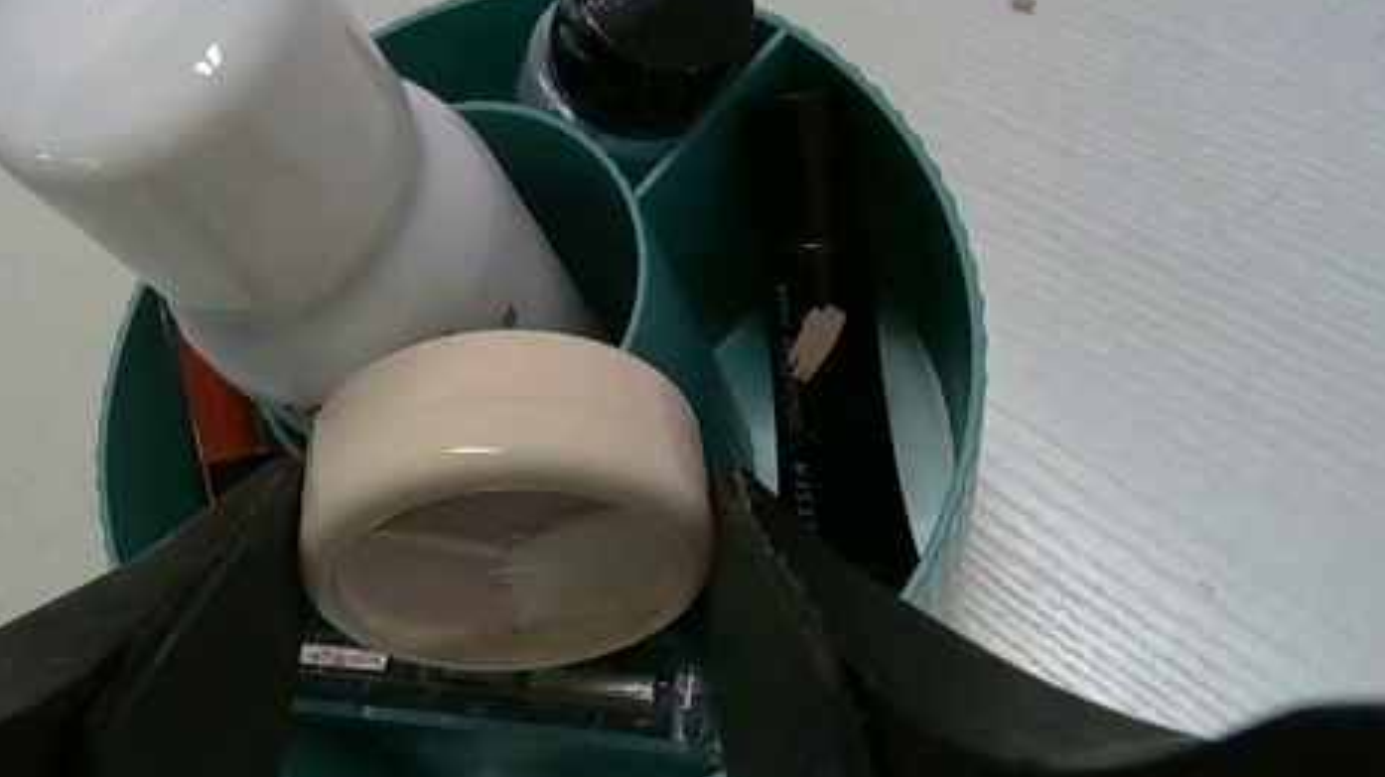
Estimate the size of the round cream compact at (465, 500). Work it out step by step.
Actual span ≈ 4.5 cm
Opposite edges: (305, 500), (707, 500)
Span in pixels = 707 - 305 = 402 px
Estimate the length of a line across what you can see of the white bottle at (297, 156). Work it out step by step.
Actual span ≈ 3.4 cm
Opposite edges: (155, 287), (392, 70)
Span in pixels = sqrt((392 - 155)^2 + (287 - 70)^2) = 321 px
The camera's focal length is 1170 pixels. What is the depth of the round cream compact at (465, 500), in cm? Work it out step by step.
Distance from the camera = focal length * actual span / span in pixels = 1170 * 4.5 / 402 = 13.1 cm
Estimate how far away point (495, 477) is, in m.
0.12
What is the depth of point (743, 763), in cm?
12.2
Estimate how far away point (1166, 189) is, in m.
0.26
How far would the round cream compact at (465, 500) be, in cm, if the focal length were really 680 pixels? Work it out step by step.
Distance from the camera = focal length * actual span / span in pixels = 680 * 4.5 / 402 = 7.6 cm
